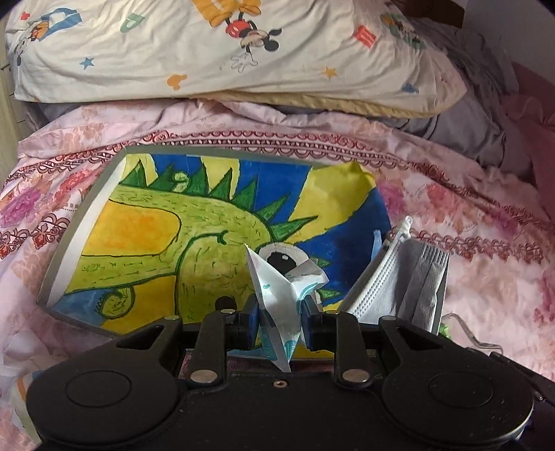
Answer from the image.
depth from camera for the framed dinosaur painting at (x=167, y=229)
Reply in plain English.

About 28.0 cm from the camera.

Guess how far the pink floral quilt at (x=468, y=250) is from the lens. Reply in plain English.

About 32.5 cm.

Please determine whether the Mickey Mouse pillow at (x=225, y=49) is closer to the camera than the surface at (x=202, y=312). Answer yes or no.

no

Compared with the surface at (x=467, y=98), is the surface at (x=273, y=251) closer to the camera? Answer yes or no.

yes

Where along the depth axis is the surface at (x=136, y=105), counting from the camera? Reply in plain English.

36.3 cm.

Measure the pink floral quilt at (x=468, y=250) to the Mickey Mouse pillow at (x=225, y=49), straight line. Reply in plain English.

Roughly 49.7 cm in a straight line.

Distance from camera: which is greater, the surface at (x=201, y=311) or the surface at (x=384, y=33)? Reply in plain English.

I think the surface at (x=384, y=33).

